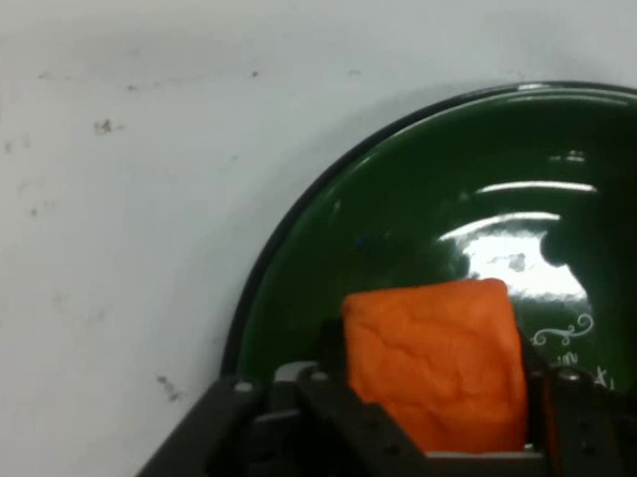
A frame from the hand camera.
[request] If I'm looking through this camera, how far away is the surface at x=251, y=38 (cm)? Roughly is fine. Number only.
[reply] 27
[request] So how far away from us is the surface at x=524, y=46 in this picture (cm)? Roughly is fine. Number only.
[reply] 27
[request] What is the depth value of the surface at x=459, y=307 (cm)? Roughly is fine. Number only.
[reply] 16
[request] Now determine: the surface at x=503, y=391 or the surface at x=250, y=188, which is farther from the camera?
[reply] surface at x=250, y=188
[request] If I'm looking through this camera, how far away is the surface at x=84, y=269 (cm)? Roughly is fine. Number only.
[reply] 24
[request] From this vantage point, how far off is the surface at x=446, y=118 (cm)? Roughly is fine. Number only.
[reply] 22
